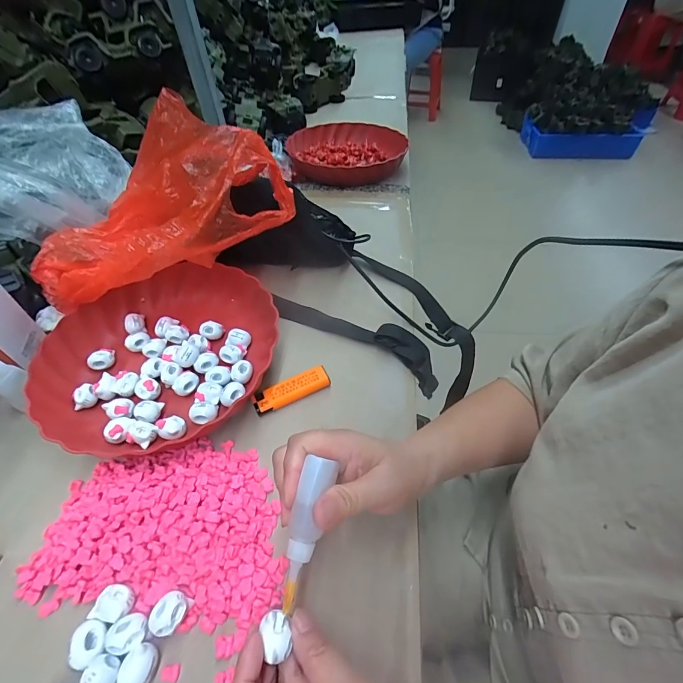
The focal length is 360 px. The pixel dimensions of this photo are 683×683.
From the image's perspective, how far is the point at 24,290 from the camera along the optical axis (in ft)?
1.420

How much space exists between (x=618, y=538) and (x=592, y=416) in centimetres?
6.9

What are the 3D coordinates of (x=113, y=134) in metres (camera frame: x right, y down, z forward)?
(-0.416, -0.378, 0.659)

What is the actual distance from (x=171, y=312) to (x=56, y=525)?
25.0 cm

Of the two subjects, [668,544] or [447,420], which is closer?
[668,544]

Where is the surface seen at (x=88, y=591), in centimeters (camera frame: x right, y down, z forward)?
(-18.8, 18.5, 26.8)

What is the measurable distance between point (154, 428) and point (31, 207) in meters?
0.311

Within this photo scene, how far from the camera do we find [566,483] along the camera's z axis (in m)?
0.234

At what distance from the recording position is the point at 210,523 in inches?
10.85

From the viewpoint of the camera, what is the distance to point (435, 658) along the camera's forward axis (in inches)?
14.75

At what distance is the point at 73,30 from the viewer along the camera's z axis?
69.5 cm

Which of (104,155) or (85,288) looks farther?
(104,155)

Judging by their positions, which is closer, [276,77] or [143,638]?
[143,638]

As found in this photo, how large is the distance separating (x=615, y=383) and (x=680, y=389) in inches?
1.60

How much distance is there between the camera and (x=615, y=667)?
7.35 inches

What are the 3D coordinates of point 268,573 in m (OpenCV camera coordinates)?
(-0.054, 0.172, 0.268)

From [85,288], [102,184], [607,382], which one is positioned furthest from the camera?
[102,184]

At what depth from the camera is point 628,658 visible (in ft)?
0.599

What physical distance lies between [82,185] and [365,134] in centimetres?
58.5

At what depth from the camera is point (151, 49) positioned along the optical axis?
0.711 metres

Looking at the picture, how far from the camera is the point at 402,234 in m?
0.605

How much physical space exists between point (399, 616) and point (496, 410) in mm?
185

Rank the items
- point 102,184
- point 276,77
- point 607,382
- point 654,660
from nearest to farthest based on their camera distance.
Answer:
point 654,660 < point 607,382 < point 102,184 < point 276,77
